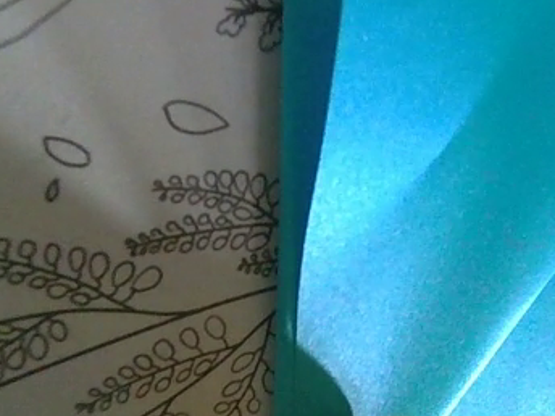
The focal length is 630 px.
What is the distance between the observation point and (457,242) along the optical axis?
0.090 metres

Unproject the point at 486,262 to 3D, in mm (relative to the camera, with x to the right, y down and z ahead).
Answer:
(32, 8, 94)

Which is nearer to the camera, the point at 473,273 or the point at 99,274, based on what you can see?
the point at 99,274

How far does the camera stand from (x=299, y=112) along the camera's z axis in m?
0.074

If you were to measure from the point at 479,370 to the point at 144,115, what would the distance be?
67 mm

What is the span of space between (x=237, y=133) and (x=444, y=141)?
0.097 feet

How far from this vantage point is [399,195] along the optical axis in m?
0.083

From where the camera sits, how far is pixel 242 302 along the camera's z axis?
7.7 cm

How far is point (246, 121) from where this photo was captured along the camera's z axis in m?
0.072

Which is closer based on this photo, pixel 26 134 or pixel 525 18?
pixel 26 134

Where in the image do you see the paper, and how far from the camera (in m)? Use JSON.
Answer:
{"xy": [523, 239], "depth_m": 0.096}

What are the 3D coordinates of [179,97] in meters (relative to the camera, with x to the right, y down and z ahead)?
(-0.010, -0.012, 0.068)

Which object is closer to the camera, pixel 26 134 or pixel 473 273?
pixel 26 134

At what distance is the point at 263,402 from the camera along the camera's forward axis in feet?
0.269

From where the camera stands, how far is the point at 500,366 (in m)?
0.102

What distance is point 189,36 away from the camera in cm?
6.7

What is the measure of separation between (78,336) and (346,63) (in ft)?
0.139
